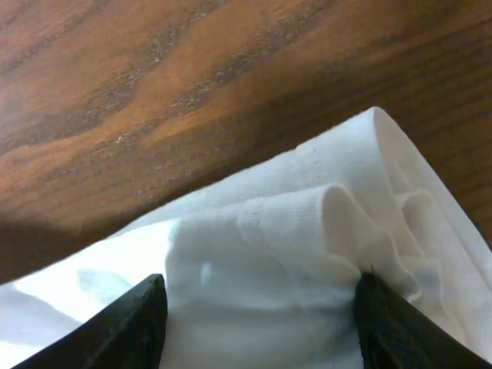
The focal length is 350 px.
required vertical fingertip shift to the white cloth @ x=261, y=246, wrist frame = Up 18 mm
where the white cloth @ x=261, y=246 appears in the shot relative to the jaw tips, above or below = Above
